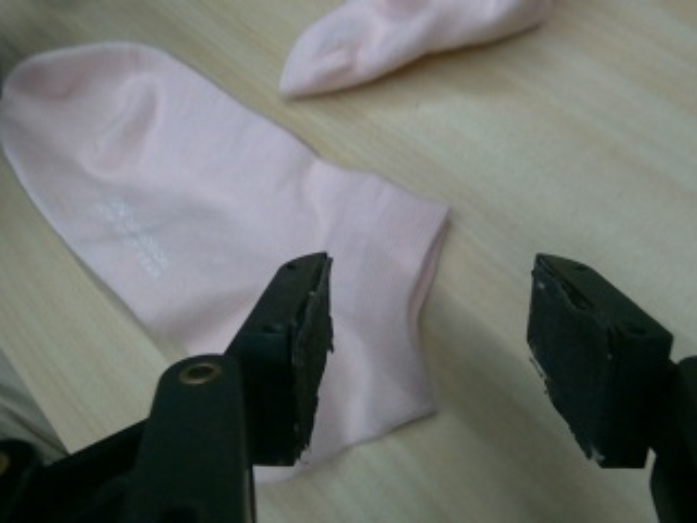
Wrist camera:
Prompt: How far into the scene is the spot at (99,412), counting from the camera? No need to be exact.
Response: The spot at (99,412) sits about 16 cm away.

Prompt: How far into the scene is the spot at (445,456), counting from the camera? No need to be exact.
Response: The spot at (445,456) sits about 13 cm away.

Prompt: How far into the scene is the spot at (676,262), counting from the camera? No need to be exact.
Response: The spot at (676,262) sits about 12 cm away.

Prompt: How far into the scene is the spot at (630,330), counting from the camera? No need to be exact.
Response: The spot at (630,330) sits about 7 cm away.

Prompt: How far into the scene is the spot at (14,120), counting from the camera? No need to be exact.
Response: The spot at (14,120) sits about 20 cm away.

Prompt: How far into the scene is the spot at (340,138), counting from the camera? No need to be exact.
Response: The spot at (340,138) sits about 17 cm away.

